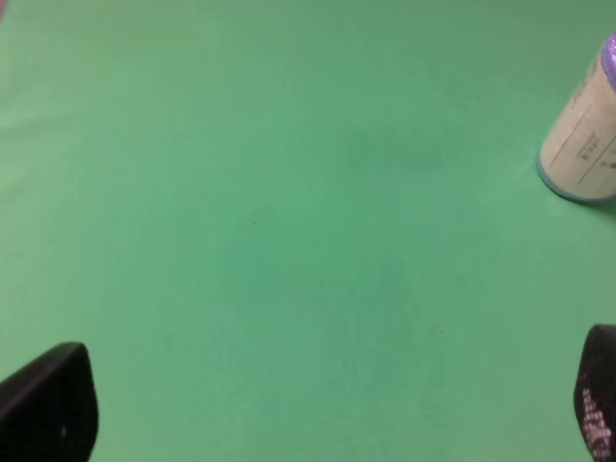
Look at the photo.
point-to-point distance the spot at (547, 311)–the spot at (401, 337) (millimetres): 97
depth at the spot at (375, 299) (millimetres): 375
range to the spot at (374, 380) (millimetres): 349
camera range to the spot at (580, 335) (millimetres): 371
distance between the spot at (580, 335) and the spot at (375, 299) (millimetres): 130
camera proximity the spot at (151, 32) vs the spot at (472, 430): spot at (472, 430)
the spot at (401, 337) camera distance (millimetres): 363
